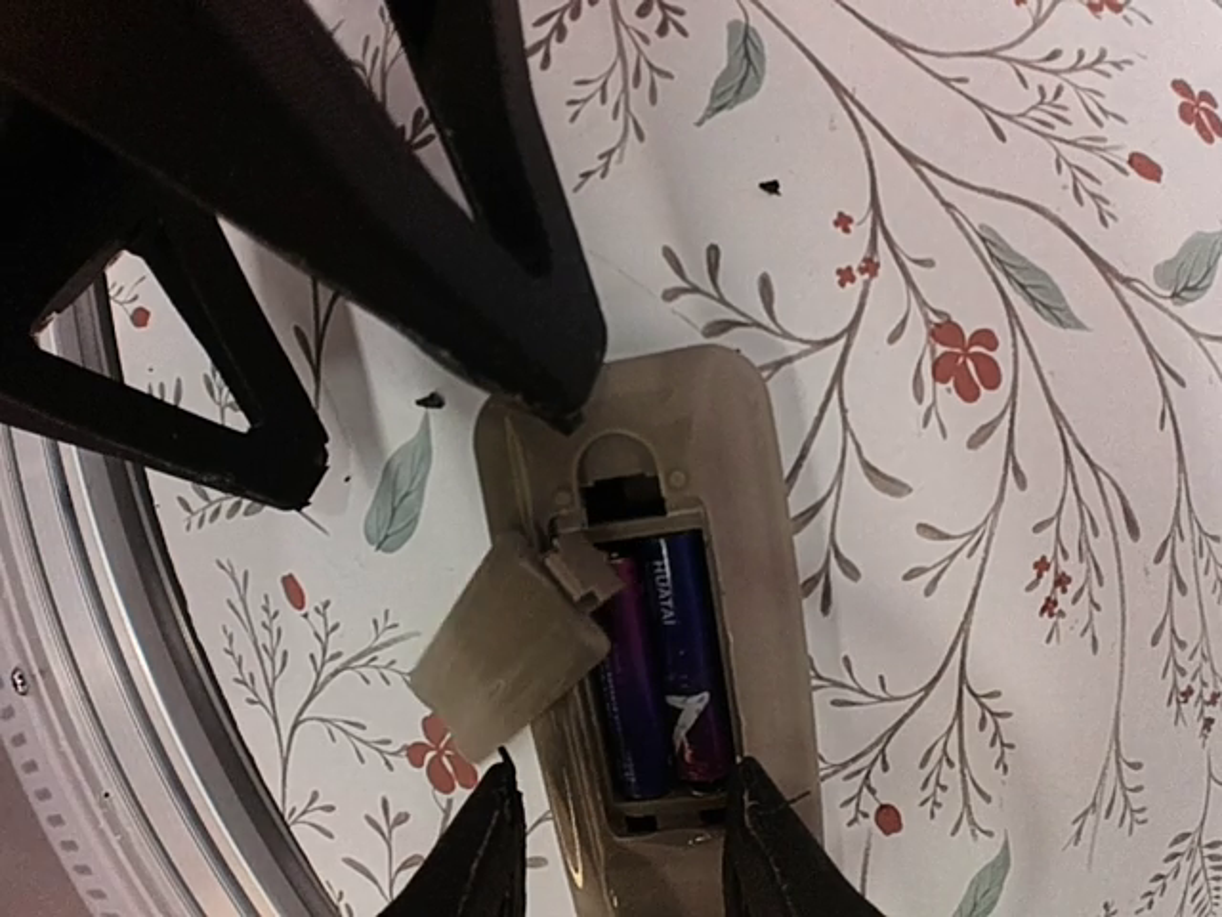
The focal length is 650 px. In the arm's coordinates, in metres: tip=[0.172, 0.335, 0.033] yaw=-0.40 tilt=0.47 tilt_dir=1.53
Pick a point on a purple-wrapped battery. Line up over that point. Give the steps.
Purple-wrapped battery: pixel (631, 686)
Where the gripper would land: (628, 772)
Offset right in the image ≈ 0.001 m
Offset up in the image ≈ 0.016 m
Image right, in the arm's axes = (cos(yaw), sin(yaw)) = (cos(-0.40), sin(-0.40)) = (0.921, -0.389)
Image up, in the arm's axes = (-sin(yaw), cos(yaw)) = (0.389, 0.921)
Move = offset right × image right + offset up × image up = 0.001 × (0.921, -0.389) + 0.016 × (0.389, 0.921) = (0.007, 0.014) m
New position = tip + move = (0.172, 0.335) + (0.007, 0.014) = (0.179, 0.349) m
Distance to move = √(0.007² + 0.014²) = 0.016 m
Lined up already (within 0.02 m)? 0.016 < 0.02, so yes
